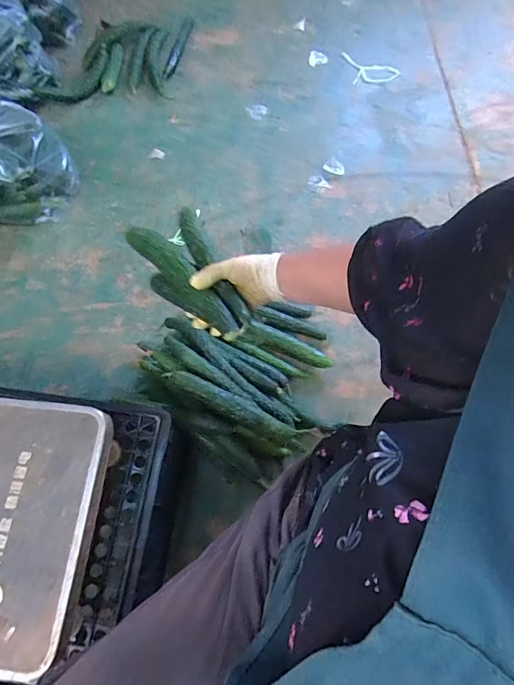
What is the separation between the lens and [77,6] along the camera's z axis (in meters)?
1.379

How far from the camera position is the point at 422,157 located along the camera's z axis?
1.144m

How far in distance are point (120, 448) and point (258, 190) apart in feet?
2.552

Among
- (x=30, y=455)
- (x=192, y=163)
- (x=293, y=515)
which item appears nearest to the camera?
(x=293, y=515)

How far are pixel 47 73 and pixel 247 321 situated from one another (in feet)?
3.589

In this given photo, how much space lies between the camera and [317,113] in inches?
48.48

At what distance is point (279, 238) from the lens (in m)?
1.057

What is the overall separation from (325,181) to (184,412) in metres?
0.742

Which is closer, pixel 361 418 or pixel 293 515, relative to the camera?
pixel 293 515

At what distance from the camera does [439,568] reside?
0.504ft

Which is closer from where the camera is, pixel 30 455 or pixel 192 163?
pixel 30 455

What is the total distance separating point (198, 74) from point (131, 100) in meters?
0.225

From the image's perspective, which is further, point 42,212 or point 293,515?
point 42,212

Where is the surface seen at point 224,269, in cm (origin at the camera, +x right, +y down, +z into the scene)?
(-4.6, -10.1, 57.7)

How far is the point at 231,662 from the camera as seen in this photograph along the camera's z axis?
13.80 inches

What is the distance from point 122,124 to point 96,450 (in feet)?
3.428

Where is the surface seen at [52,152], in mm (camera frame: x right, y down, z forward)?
(-502, -465, 1014)

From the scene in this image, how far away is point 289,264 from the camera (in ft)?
1.758

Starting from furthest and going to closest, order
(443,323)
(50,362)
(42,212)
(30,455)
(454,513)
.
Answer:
(42,212)
(50,362)
(30,455)
(443,323)
(454,513)

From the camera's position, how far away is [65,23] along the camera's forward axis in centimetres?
130.5

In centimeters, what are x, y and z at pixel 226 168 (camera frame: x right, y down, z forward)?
(-8.7, -47.9, 115.4)

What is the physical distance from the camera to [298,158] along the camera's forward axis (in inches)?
45.09

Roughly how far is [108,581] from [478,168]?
1256 mm
